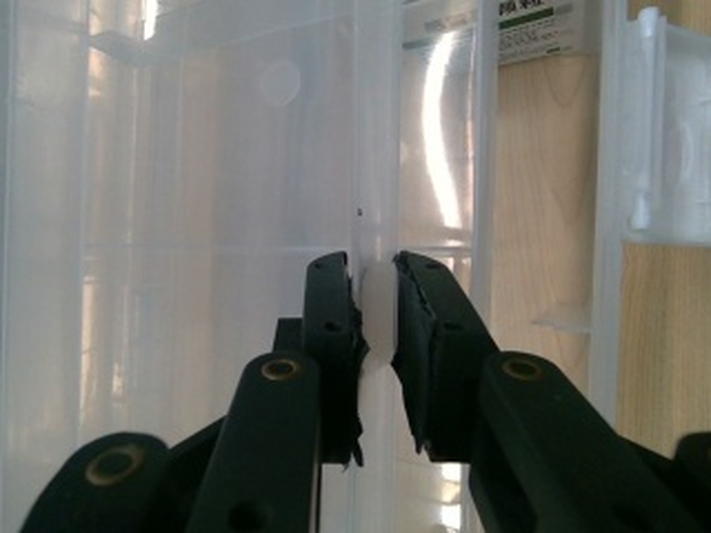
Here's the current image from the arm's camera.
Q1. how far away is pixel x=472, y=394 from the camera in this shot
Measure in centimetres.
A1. 8.0 cm

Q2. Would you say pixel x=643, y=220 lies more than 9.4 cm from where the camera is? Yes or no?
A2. yes

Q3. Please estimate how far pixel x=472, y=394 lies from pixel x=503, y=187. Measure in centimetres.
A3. 19.0 cm

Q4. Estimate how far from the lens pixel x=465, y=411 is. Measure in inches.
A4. 3.1 in

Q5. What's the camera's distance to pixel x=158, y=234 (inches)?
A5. 8.2 in

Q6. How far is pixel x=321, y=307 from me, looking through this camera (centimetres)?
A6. 8.5 cm

